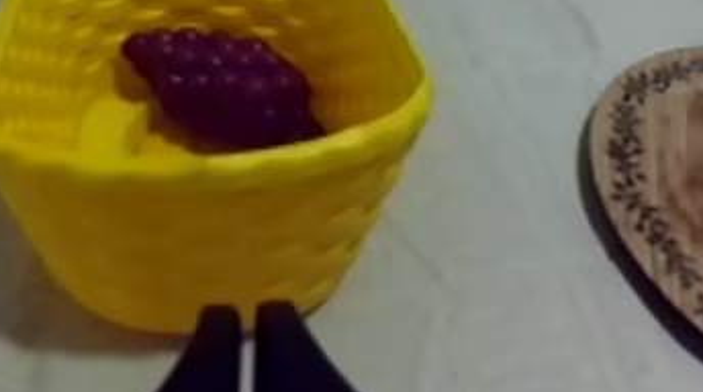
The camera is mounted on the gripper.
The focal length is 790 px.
From the viewpoint of this photo, the spot at (88, 131) is seventeen inches away.
From the lens, the spot at (62, 137) is about sixteen inches away.
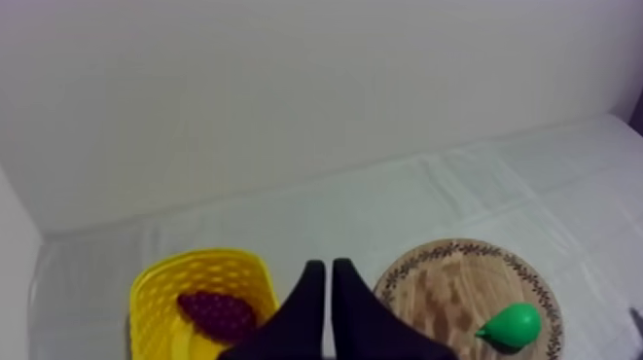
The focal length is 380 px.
From the viewpoint of this photo, the spot at (365, 83) is twenty-six inches away.
From the lens, the spot at (413, 294) is about twenty-two inches away.
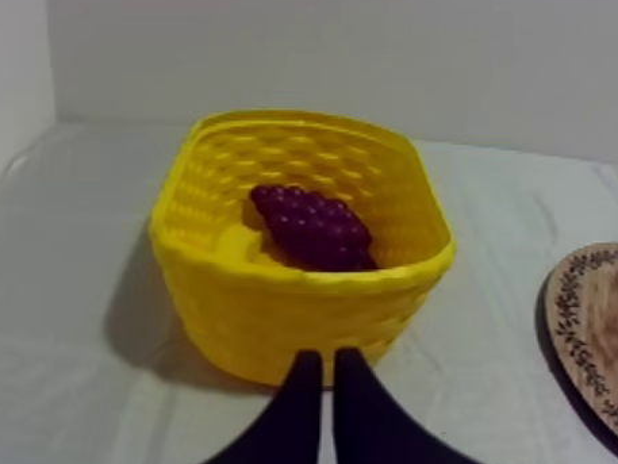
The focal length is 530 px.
From the viewpoint of this photo, the spot at (590, 16) is twenty-three inches away.
From the lens, the spot at (175, 41) is about twenty-four inches away.
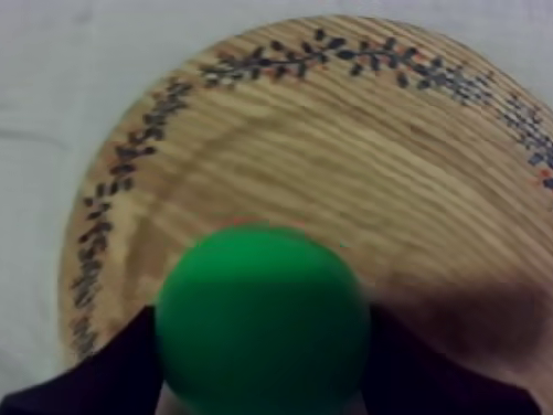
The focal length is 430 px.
From the viewpoint of this photo, the spot at (115, 20) is eleven inches away.
From the lens, the spot at (55, 82) is about eleven inches away.
